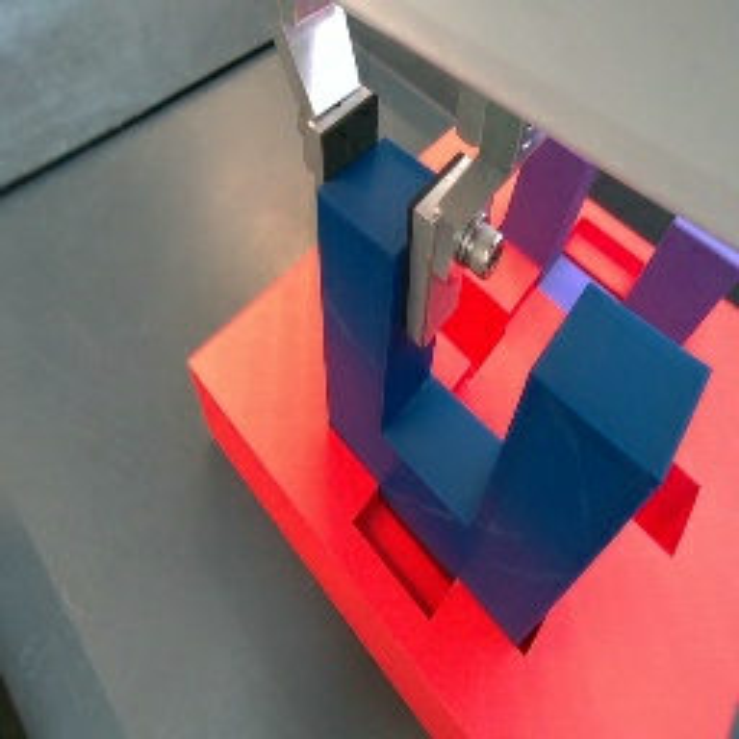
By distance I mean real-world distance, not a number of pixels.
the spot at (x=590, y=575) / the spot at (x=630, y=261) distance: 15.3cm
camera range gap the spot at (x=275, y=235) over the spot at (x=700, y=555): 13.6cm
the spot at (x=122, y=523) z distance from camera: 22.6cm
